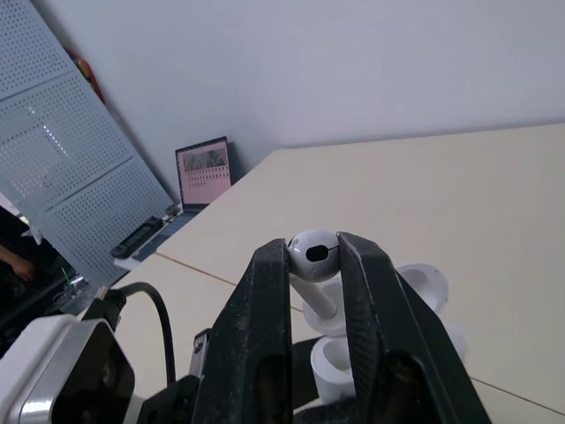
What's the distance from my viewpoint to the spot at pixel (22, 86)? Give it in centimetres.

110.4 centimetres

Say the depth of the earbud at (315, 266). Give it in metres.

0.096 metres

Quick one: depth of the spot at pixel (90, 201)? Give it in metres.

1.257 metres

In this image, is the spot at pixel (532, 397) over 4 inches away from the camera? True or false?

true

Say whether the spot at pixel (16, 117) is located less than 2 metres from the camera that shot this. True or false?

true

